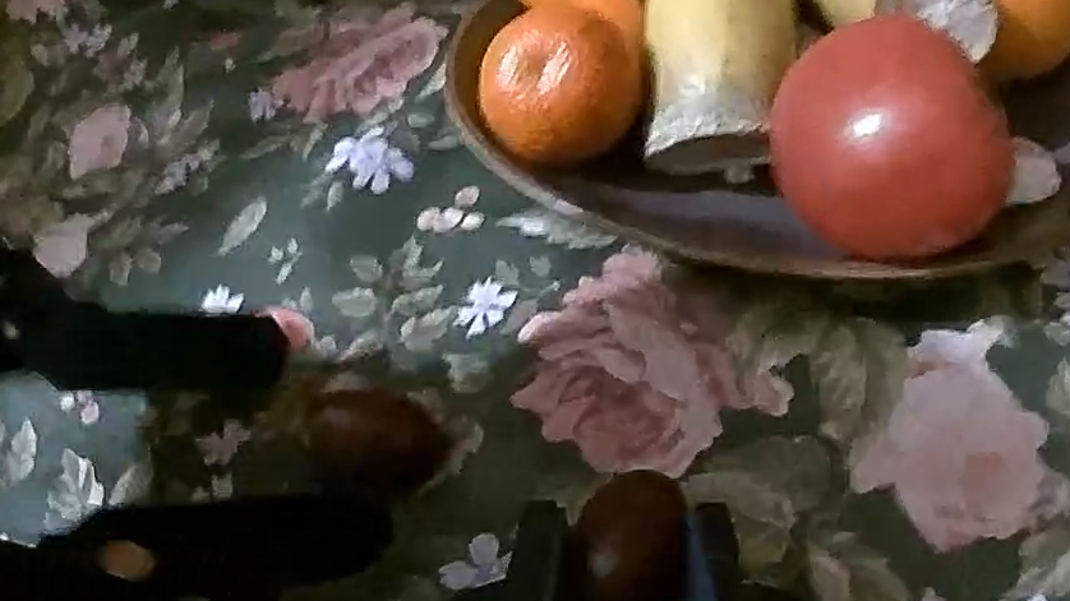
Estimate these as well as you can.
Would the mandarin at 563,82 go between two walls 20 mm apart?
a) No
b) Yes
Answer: a
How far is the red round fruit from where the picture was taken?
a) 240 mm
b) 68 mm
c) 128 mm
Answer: c
